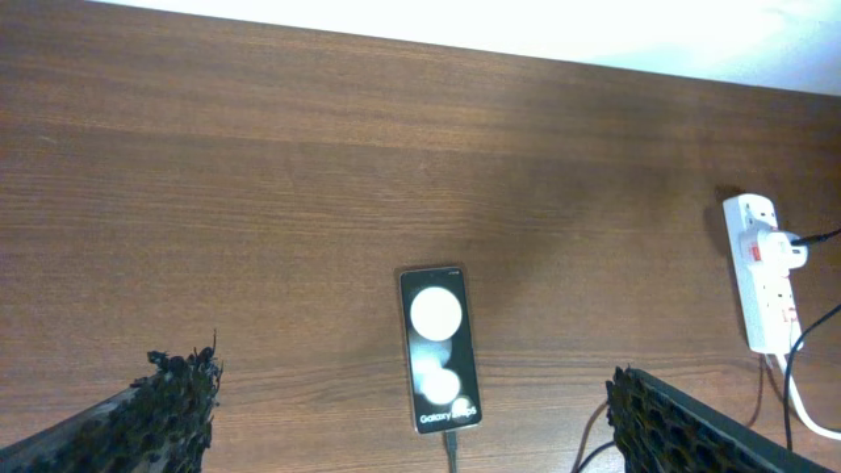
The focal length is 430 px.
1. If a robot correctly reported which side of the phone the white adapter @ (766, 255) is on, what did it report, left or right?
Right
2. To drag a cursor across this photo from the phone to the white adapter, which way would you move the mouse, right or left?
Right
